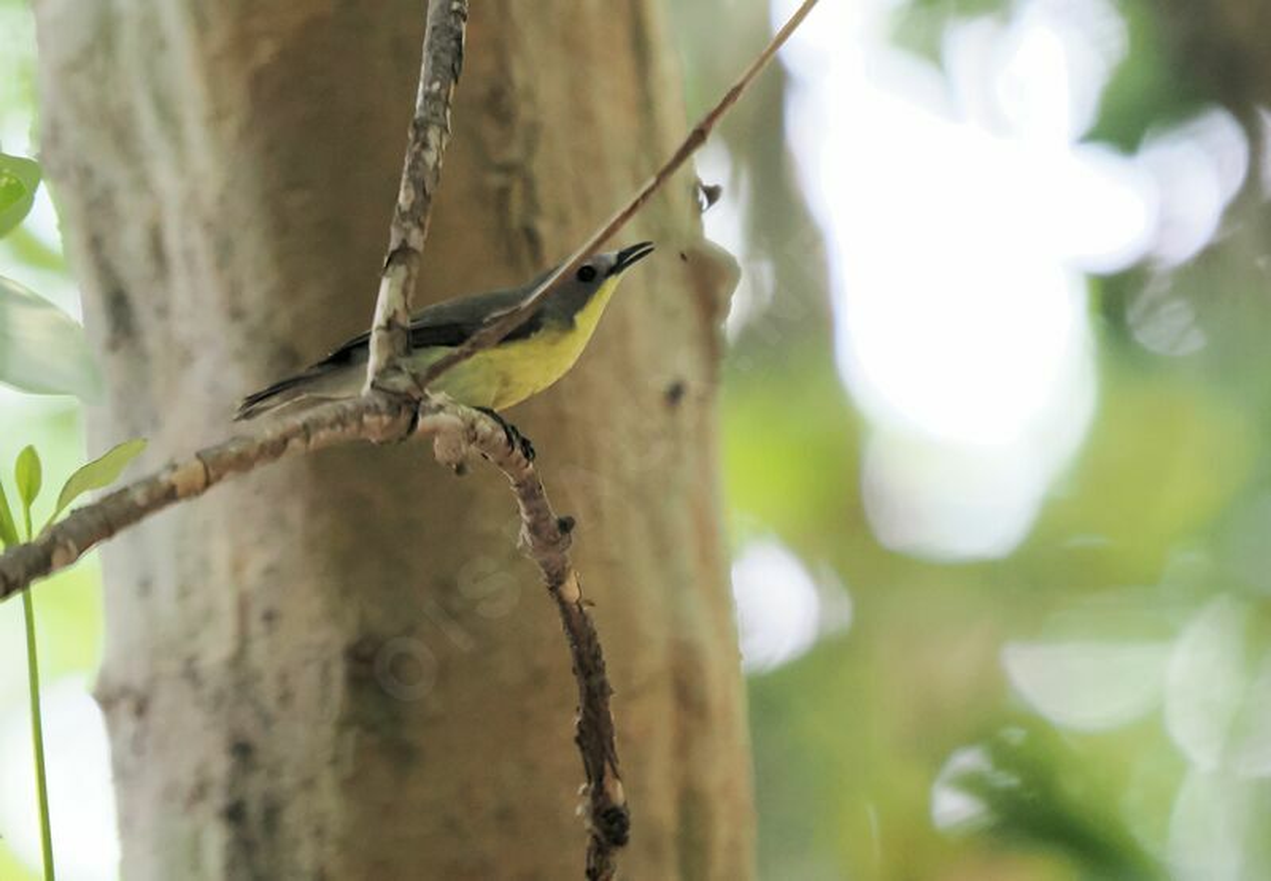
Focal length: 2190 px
1. Tell me the distance from the viewpoint to the small bird near (486, 365). Tell me briefly.
It's about 0.508 m away.
2. Please compute the straight-line distance between the surface at (579, 400) and the small bird near (486, 365). Tell me briefly.
About 0.025 m.
3. How far does the surface at (363, 96) lie from the point of view of this shot? Tell me briefly.
I'd estimate 0.511 m.
